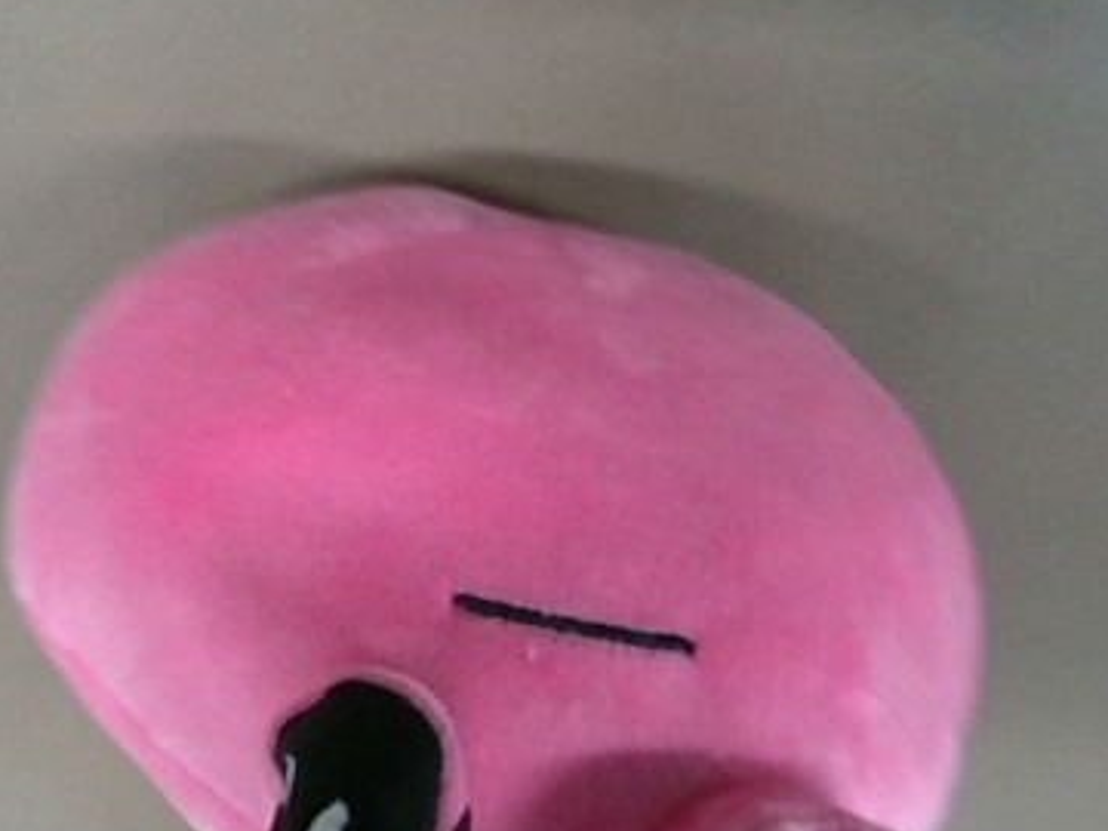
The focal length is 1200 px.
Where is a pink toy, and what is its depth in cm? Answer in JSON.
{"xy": [466, 453], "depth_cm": 19.5}
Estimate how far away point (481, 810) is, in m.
0.172
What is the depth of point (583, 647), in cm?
18.3
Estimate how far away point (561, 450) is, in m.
0.196
